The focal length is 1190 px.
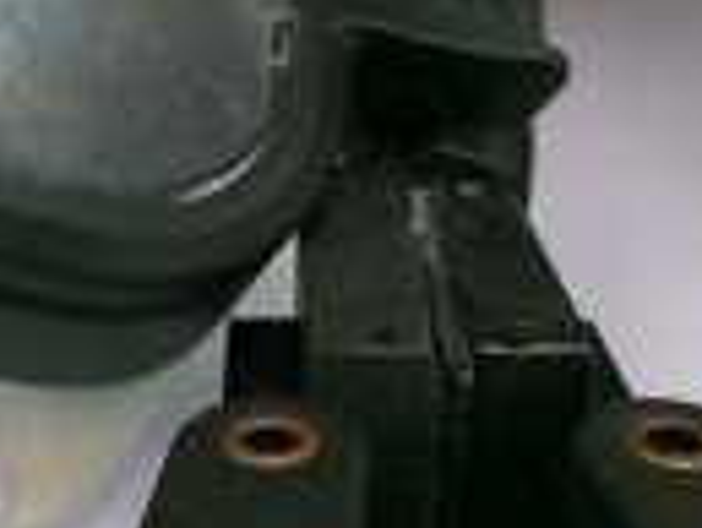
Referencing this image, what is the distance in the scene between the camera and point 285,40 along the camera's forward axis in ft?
0.296

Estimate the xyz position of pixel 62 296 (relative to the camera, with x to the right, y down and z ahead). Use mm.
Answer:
(-19, 2, 78)

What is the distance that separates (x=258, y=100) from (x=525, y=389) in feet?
0.093

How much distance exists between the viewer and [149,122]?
0.082 m

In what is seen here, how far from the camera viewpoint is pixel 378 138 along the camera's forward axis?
10.0 centimetres

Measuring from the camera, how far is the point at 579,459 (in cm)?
7.5

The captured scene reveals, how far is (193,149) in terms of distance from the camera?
0.271 feet

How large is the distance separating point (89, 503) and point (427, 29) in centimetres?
9.1

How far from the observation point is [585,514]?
0.073 m

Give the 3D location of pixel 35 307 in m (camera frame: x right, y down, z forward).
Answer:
(-0.021, 0.003, 0.079)

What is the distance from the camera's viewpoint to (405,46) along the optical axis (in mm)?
87

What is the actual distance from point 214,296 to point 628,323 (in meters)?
0.136

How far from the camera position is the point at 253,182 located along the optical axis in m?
0.084

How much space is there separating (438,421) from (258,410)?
0.041 feet

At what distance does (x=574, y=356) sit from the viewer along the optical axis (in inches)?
3.13

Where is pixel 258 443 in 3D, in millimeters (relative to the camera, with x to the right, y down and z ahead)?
(-6, 11, 75)
